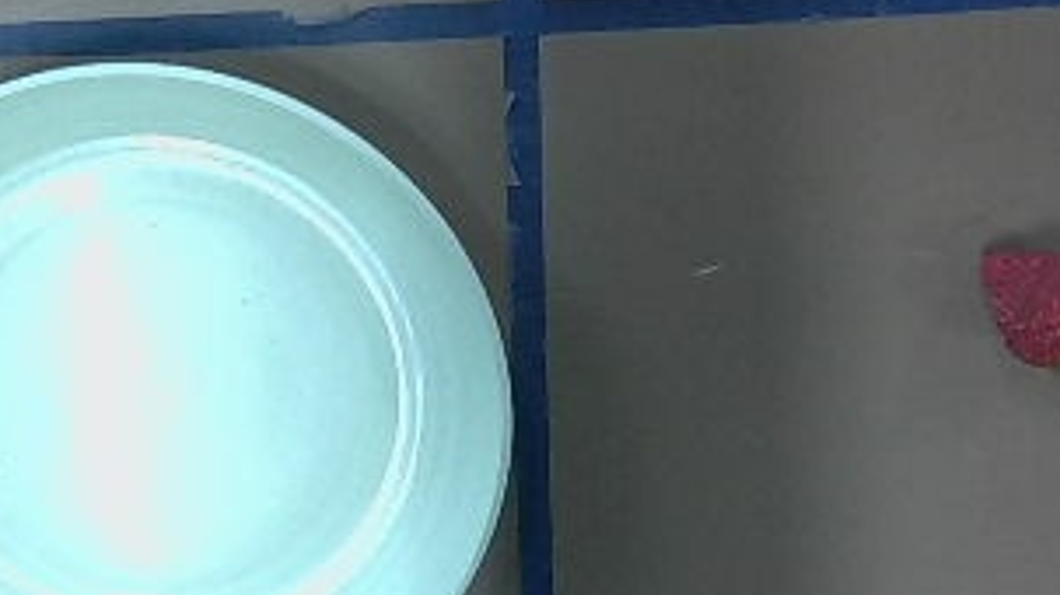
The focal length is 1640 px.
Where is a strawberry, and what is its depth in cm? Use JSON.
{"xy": [1051, 299], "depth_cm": 43.9}
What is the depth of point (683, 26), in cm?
44.3
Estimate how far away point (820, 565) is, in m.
0.483
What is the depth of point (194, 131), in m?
0.434
